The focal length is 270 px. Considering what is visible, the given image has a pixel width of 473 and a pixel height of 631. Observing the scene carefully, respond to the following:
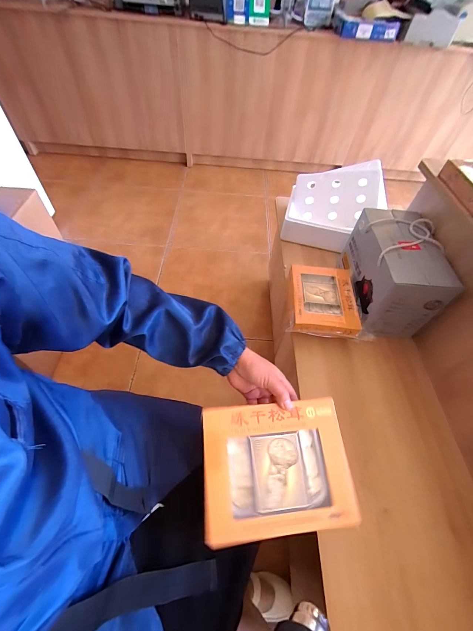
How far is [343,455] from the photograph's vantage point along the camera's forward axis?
388mm

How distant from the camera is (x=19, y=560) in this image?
0.479ft

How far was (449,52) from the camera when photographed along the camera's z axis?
57.03 inches

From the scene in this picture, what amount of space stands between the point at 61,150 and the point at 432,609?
2641 millimetres

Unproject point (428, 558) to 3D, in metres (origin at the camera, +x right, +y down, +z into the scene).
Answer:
(0.326, 0.413, 0.457)

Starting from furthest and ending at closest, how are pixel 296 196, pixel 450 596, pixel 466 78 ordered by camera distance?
pixel 466 78
pixel 296 196
pixel 450 596

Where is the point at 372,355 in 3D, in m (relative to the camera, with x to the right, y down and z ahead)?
(0.343, 0.100, 0.688)

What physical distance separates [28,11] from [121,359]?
5.974ft

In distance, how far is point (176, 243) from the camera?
1.507 meters

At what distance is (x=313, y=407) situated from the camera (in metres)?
0.403

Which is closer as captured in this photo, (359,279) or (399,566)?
(399,566)

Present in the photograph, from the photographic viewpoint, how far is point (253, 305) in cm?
127.2

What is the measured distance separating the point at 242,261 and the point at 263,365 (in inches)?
44.48

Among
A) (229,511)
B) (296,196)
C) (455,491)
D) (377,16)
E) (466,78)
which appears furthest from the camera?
(466,78)

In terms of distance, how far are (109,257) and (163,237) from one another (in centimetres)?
125.3

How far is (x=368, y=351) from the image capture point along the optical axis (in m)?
0.691

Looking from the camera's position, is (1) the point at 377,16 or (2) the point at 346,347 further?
(1) the point at 377,16

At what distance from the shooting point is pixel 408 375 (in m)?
0.666

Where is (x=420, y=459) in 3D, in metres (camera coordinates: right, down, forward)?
(0.366, 0.286, 0.539)

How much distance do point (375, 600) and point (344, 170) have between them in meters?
1.042

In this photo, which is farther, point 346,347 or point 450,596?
point 346,347

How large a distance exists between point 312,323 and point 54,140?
7.746 feet

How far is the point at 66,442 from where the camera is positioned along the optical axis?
24.3cm
